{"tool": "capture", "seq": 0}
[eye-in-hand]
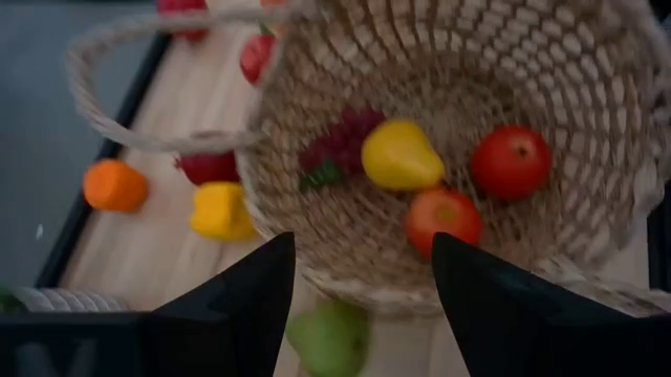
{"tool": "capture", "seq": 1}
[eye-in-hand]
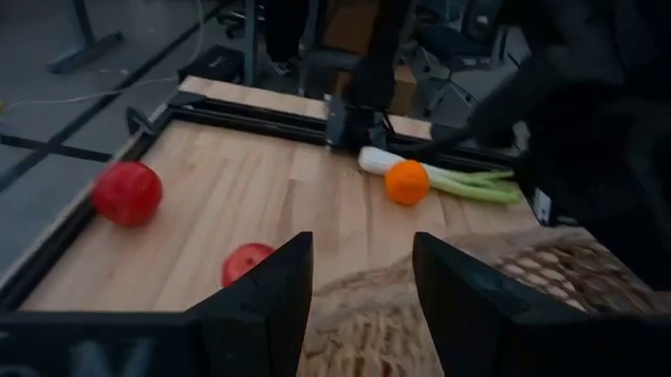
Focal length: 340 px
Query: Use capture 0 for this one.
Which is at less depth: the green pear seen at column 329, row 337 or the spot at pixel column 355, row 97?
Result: The green pear seen at column 329, row 337
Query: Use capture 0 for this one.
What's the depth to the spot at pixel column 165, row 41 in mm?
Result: 617 mm
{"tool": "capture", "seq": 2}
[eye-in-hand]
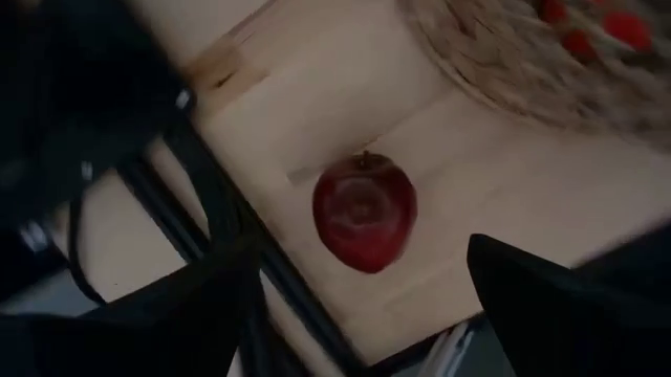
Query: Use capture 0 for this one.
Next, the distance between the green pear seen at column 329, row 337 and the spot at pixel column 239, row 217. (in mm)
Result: 178 mm
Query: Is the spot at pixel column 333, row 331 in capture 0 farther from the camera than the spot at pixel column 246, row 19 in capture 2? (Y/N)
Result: Y
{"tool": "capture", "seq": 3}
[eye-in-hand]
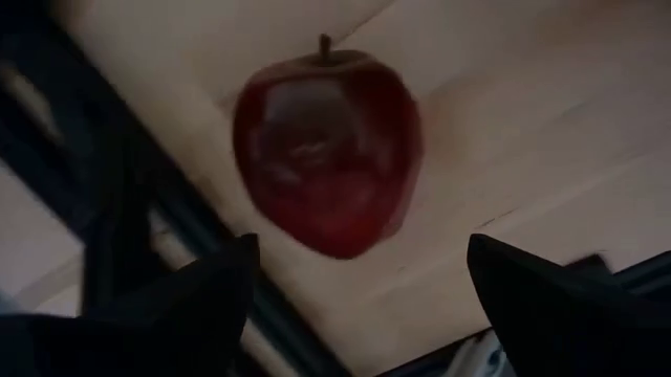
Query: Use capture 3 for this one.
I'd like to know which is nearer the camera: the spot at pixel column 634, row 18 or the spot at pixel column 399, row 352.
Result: The spot at pixel column 634, row 18
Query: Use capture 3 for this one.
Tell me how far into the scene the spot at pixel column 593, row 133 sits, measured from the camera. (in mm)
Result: 176 mm
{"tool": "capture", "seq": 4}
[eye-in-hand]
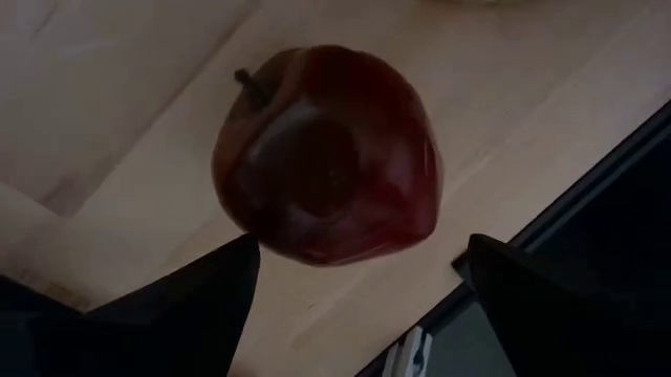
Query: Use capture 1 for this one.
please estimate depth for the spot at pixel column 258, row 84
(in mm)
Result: 2575 mm
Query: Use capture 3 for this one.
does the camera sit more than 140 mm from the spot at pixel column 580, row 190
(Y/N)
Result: Y
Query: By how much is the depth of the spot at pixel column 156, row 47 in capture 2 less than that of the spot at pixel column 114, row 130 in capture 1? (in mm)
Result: 1663 mm
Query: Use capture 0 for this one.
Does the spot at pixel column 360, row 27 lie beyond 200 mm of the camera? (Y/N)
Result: Y
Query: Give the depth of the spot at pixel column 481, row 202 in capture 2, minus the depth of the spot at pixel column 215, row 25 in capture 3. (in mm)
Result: 129 mm
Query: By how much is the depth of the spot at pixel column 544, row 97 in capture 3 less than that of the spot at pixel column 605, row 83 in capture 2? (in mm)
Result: 74 mm
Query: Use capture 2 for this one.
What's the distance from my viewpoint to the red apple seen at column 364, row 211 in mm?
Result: 264 mm
